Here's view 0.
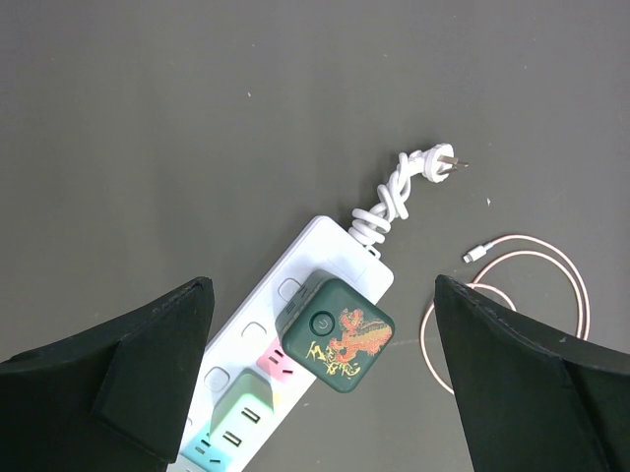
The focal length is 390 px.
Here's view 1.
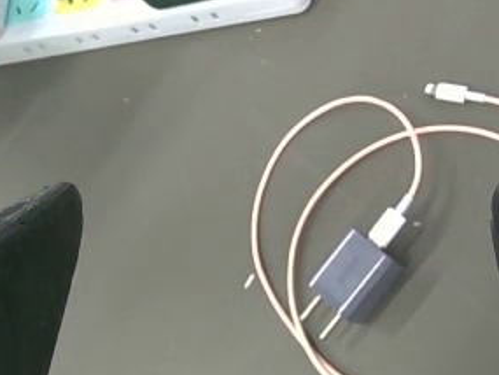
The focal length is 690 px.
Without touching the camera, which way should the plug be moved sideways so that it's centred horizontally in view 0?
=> Left
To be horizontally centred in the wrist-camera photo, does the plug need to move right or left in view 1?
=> Left
